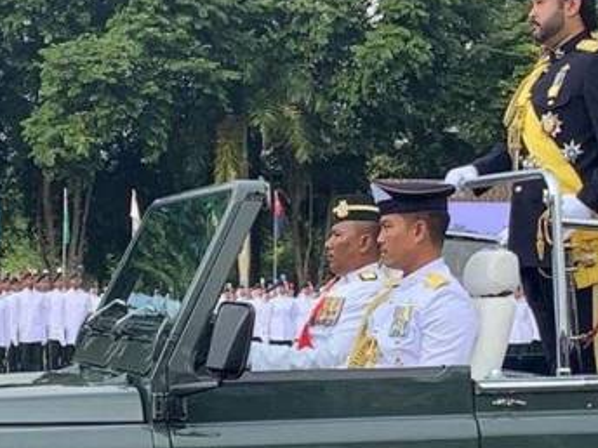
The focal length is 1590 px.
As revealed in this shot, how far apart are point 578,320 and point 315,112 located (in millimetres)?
34428

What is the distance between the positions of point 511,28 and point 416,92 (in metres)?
4.01

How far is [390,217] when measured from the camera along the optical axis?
17.6ft

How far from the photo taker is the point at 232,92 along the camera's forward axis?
3993cm

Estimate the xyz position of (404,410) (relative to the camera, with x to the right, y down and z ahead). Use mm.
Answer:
(303, 538, 4547)

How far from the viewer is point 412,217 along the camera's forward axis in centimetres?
535

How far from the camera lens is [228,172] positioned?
132 ft

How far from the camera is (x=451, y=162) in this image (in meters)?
43.7

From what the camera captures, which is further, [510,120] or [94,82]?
[94,82]

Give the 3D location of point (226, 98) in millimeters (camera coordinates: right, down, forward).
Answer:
(-1770, -3093, 39171)

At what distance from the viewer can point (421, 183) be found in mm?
5359

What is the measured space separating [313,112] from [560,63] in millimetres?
34074

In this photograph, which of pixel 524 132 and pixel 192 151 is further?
pixel 192 151

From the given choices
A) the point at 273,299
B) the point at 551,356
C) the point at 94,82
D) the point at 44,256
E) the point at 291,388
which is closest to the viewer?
the point at 291,388

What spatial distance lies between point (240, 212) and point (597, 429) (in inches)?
47.8

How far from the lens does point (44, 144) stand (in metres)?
38.1

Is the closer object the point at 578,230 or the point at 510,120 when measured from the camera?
the point at 578,230

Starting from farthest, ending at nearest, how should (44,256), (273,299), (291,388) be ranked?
(44,256), (273,299), (291,388)

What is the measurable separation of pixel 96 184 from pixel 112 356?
39.0 m

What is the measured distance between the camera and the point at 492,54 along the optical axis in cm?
4179

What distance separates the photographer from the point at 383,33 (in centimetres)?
3863

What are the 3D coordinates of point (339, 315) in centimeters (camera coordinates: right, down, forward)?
(14, 32, 550)

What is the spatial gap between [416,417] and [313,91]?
35.5m
